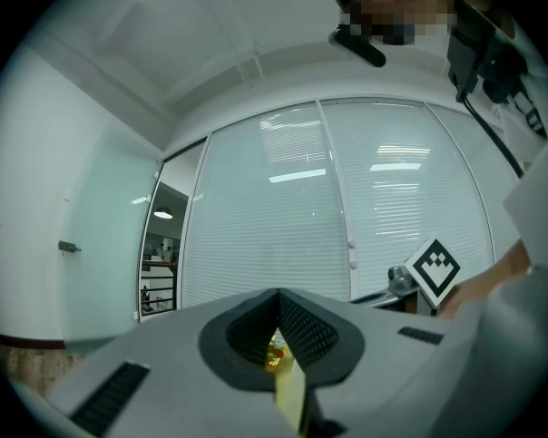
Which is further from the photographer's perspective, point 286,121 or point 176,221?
point 176,221

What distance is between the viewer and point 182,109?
154.3 cm

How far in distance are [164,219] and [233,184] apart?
340.1 cm

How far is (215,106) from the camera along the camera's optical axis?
4.354 ft

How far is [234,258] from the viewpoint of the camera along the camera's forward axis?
0.73 metres

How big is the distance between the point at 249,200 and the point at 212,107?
1.52 metres

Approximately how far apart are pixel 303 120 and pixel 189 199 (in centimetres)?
105.0

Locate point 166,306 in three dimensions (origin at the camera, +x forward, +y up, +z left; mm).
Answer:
(1467, -1244, 1555)

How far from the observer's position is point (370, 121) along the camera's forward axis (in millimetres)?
714

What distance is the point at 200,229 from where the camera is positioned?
2.820 ft

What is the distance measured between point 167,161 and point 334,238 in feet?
6.45

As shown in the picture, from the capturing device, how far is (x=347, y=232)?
1.877 ft

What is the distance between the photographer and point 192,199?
969 millimetres

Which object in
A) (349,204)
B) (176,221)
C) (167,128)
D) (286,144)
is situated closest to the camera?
(349,204)

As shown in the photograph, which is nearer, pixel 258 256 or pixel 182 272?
pixel 258 256

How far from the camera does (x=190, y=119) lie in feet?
4.74

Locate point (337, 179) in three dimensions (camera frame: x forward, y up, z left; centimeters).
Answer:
(66.4, 21.1, -33.4)

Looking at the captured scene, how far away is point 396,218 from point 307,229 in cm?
45.9

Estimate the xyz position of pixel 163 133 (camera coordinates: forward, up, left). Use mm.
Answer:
(1390, 1161, 1492)

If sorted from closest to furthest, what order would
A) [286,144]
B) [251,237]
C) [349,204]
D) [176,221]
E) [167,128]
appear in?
[349,204]
[251,237]
[286,144]
[167,128]
[176,221]

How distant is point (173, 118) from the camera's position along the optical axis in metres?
1.50

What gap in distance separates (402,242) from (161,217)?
149.80 inches
